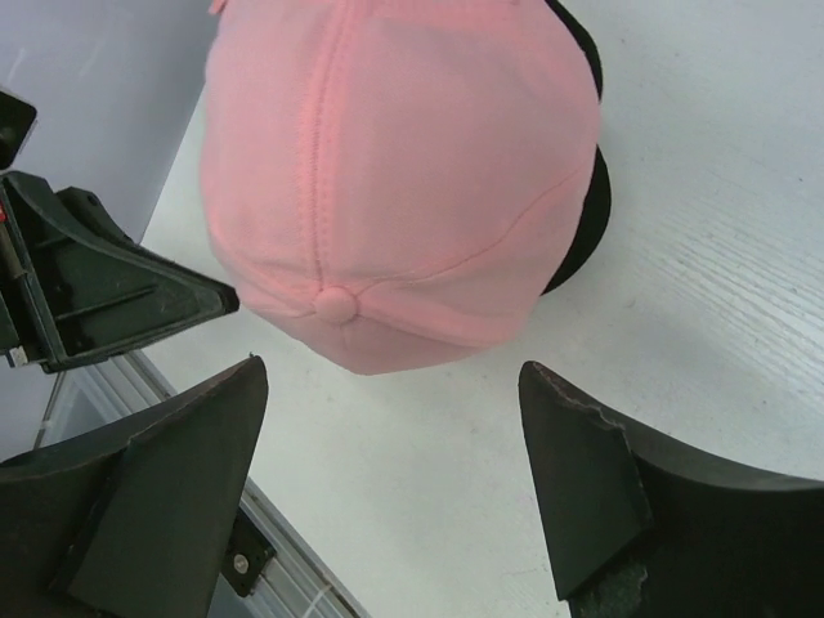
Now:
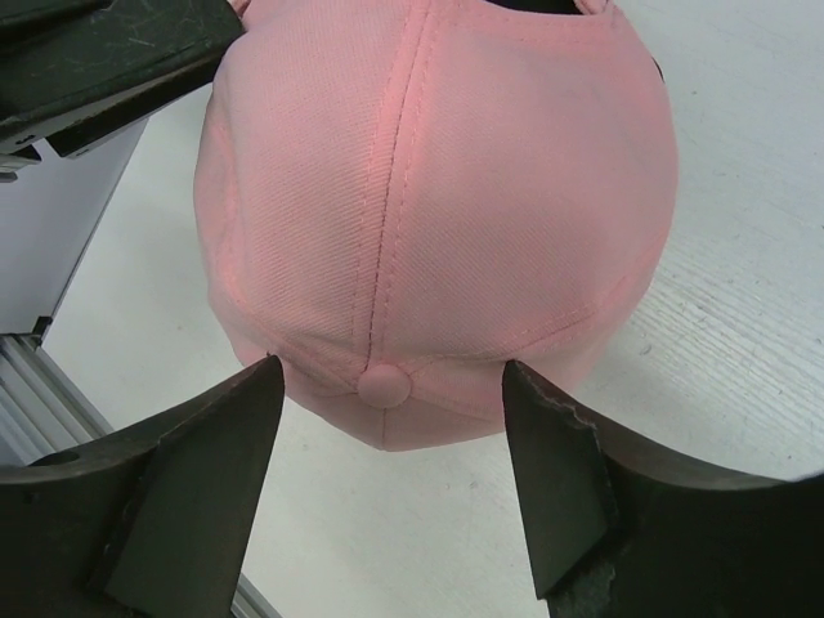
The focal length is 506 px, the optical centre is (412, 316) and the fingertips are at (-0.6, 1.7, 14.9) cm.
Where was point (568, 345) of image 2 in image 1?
[493, 265]
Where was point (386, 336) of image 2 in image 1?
[330, 262]
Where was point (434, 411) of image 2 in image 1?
[385, 330]
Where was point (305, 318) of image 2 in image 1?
[268, 250]
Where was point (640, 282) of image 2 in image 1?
[555, 211]
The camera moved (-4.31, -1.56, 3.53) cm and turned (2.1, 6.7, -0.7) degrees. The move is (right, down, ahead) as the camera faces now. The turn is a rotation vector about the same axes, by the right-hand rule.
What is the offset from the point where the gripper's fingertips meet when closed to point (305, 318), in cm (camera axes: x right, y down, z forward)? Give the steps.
Match in image 1: (268, 250)
Lens distortion: small
Corrected for the turn = (268, 250) rotated by (-2.1, -6.7, 0.7) degrees = (203, 264)
Shift in x = 203 − 305 = -102 px
Pixels from centre = 203 − 412 = -209 px
Depth = (focal length × move right − pixels from centre × move ahead) ÷ shift = (506 × (-4.31) − (-209) × 3.53) ÷ (-102) = (-2180.86 − (-737.77)) ÷ (-102) = -1443.09 ÷ (-102) = 14.1 cm
Right of the camera = (x − centre x) × depth ÷ focal length = (305 − 412) × 14.1 ÷ 506 = -3.0 cm
Down from the camera = (y − centre y) × depth ÷ focal length = (318 − 316) × 14.1 ÷ 506 = 0.1 cm
From the fingertips = (right, down, depth) − fingertips = (-3.0, 0.1, 14.1) − (-0.6, 1.7, 14.9) = (-2.4, -1.6, -0.8) cm
Would the fingertips close on that exact spot? maybe
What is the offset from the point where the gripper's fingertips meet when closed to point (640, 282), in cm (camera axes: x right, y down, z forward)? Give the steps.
Match in image 1: (555, 211)
Lens distortion: small
Corrected for the turn = (555, 211) rotated by (-2.1, -6.7, 0.7) degrees = (493, 234)
Shift in x = 493 − 640 = -147 px
Pixels from centre = 493 − 412 = 81 px
Depth = (focal length × move right − pixels from centre × move ahead) ÷ shift = (506 × (-4.31) − 81 × 3.53) ÷ (-147) = (-2180.86 − 285.93) ÷ (-147) = -2466.79 ÷ (-147) = 16.8 cm
Right of the camera = (x − centre x) × depth ÷ focal length = (640 − 412) × 16.8 ÷ 506 = 7.6 cm
Down from the camera = (y − centre y) × depth ÷ focal length = (282 − 316) × 16.8 ÷ 506 = -1.1 cm
From the fingertips = (right, down, depth) − fingertips = (7.6, -1.1, 16.8) − (-0.6, 1.7, 14.9) = (8.2, -2.8, 1.9) cm
Would the fingertips close on that exact spot? no
